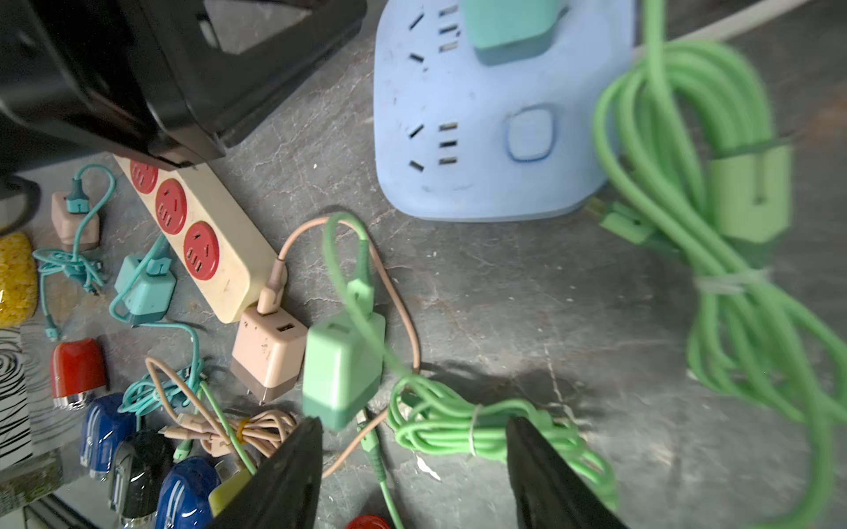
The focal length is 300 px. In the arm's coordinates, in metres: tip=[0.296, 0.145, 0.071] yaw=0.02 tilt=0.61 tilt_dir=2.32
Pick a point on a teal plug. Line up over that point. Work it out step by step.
Teal plug: at (148, 296)
Where the gripper would land: (469, 365)
Gap right in the image ≈ -0.274 m
Gap up in the image ≈ 0.018 m
Image right, in the arm's axes = (cos(yaw), sin(yaw)) = (cos(0.02), sin(0.02)) = (1.000, 0.020)
Image up, in the arm's axes = (-sin(yaw), cos(yaw)) = (-0.020, 1.000)
Move = gap right · image right + gap up · image up = -0.274 · (1.000, 0.020) + 0.018 · (-0.020, 1.000) = (-0.274, 0.013) m
Target = tip + move = (0.296, 0.145) + (-0.274, 0.013) = (0.022, 0.158) m
Distance to move = √((-0.274)² + 0.013²) = 0.274 m
Lined up to begin with (within 0.02 m)? 0.274 ≥ 0.02, so no
